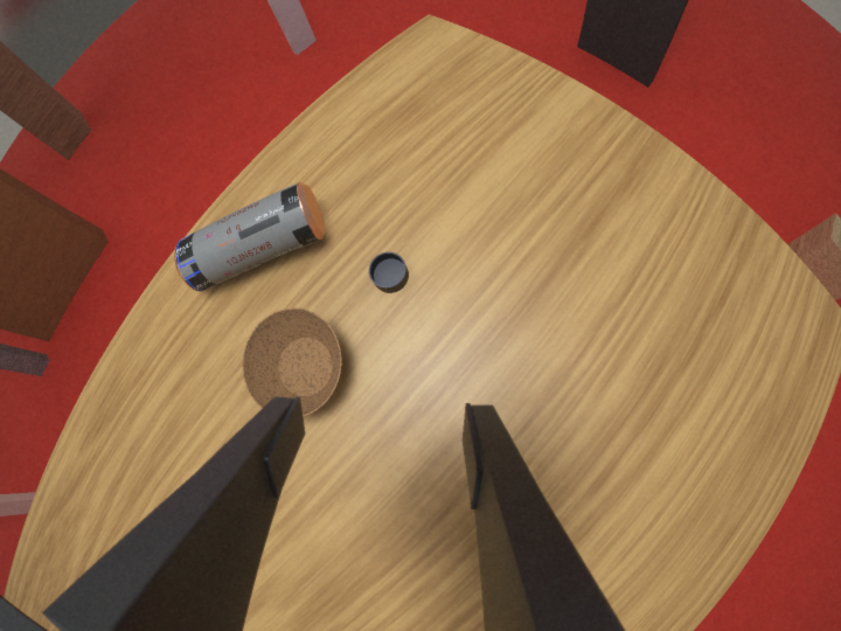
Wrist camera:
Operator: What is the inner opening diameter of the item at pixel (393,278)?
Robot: around 2.7 centimetres
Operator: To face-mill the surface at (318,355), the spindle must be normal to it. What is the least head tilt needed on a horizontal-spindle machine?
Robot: around 90°
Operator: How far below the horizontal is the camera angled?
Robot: around 75°
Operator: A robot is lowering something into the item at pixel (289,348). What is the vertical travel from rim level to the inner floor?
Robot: around 3.0 centimetres
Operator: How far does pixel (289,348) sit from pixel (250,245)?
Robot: around 9.1 centimetres
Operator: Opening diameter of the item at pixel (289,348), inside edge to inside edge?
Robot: around 8.1 centimetres
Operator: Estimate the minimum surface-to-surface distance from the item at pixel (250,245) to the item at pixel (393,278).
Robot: around 4.9 centimetres
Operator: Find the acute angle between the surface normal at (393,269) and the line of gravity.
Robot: around 0°
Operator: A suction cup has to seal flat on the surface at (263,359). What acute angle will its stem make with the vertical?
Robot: around 59°
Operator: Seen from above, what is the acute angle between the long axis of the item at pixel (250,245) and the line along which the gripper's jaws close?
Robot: around 20°
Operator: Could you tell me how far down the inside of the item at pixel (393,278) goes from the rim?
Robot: around 1.2 centimetres
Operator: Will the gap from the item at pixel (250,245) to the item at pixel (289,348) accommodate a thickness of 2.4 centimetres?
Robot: yes
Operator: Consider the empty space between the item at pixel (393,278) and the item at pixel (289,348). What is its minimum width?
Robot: around 4.9 centimetres
